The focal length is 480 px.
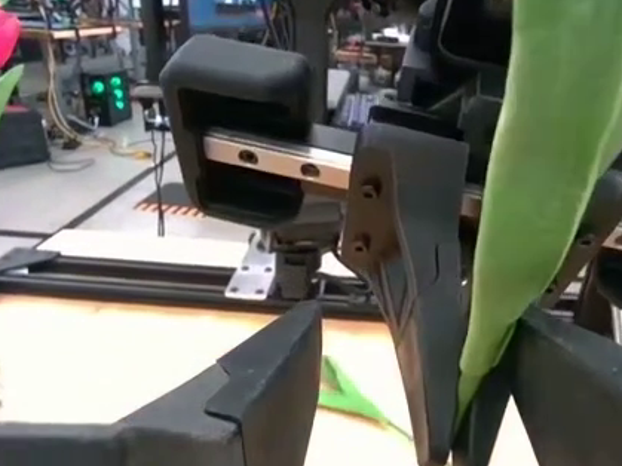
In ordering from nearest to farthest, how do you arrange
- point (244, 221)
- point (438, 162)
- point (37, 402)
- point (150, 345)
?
1. point (438, 162)
2. point (244, 221)
3. point (37, 402)
4. point (150, 345)

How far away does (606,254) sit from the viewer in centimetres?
15.8

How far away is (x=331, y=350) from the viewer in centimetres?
52.2

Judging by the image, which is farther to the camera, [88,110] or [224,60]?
[88,110]

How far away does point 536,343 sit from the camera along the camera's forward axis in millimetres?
83

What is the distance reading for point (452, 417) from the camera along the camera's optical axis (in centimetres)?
9.7

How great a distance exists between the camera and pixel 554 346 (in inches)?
3.01

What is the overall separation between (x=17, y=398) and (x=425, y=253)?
47.3 centimetres

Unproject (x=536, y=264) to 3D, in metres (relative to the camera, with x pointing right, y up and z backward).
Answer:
(0.040, -0.006, -0.080)

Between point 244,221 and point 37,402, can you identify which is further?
point 37,402

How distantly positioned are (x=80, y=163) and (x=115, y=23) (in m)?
1.839

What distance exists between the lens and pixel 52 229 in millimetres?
2775

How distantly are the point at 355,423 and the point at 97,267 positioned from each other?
1.324 ft

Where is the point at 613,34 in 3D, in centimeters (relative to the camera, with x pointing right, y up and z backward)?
(4.0, 2.7, -6.0)

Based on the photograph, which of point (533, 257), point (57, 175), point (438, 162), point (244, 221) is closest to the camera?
point (533, 257)

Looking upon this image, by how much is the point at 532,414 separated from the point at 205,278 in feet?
1.893

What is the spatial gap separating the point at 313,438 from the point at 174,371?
0.164 m

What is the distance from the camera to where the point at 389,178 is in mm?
125

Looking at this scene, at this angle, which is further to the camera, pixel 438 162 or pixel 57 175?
pixel 57 175

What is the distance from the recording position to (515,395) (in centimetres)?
9.3

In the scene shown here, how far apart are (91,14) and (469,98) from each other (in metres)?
5.375

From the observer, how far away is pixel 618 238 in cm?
14.1

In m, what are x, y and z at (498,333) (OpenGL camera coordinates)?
(0.037, -0.020, -0.091)
